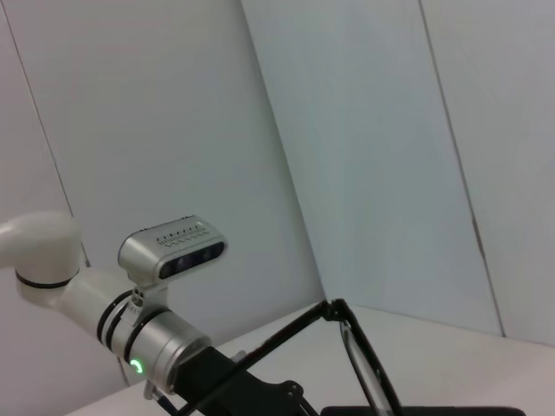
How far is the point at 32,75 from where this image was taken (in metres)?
0.80

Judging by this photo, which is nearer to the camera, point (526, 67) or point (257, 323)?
point (526, 67)

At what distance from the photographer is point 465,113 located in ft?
1.98

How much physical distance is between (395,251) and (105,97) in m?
0.48

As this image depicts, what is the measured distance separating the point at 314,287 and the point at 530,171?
0.51 m

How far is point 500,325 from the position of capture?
25.66 inches

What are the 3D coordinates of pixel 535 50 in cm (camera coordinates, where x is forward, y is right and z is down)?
(51.5, 23.5, -14.3)

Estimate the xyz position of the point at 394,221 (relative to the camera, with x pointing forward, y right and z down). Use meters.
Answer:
(0.758, 0.157, 0.018)

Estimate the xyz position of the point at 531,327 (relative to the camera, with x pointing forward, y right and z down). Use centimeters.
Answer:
(61.4, 27.5, 12.9)

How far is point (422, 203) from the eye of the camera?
0.70m

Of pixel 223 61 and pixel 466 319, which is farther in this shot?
pixel 223 61

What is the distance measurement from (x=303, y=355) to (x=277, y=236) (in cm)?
25.4

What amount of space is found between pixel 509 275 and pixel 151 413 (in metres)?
0.47

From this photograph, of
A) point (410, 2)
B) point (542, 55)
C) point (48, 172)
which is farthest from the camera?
point (48, 172)

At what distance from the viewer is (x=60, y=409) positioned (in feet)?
2.76

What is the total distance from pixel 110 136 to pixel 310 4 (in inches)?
13.68

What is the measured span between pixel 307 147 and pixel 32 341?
498 millimetres

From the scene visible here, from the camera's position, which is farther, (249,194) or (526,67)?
(249,194)

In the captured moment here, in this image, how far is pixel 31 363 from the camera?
0.82 metres

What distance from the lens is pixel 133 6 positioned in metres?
0.86

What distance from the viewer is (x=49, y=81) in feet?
2.65

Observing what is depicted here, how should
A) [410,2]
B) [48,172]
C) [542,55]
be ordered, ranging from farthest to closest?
[48,172] → [410,2] → [542,55]

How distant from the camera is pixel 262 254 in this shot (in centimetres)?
95.8
